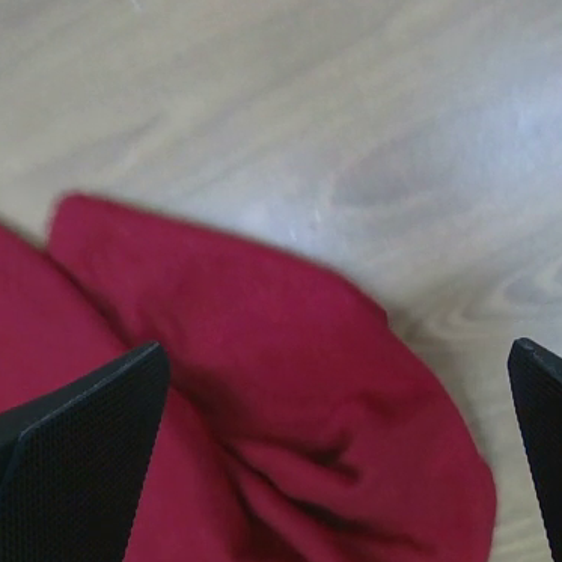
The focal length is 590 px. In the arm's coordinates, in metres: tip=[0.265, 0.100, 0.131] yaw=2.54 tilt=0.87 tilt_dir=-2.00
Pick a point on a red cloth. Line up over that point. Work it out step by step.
Red cloth: pixel (318, 500)
Going straight down, the gripper lands at: (394, 318)
Gap right in the image ~ -0.032 m
Gap up in the image ~ -0.079 m
Image right, in the arm's axes = (cos(yaw), sin(yaw)) = (cos(2.54), sin(2.54)) = (-0.824, 0.566)
Image up, in the arm's axes = (-sin(yaw), cos(yaw)) = (-0.566, -0.824)
Move = gap right * image right + gap up * image up = -0.032 * (-0.824, 0.566) + (-0.079) * (-0.566, -0.824) = (0.071, 0.047) m
Target = tip + move = (0.265, 0.100) + (0.071, 0.047) = (0.336, 0.147) m
Length of the move = sqrt(0.071**2 + 0.047**2) = 0.085 m
Lined up before moving (within 0.02 m)? 0.085 >= 0.02, so no
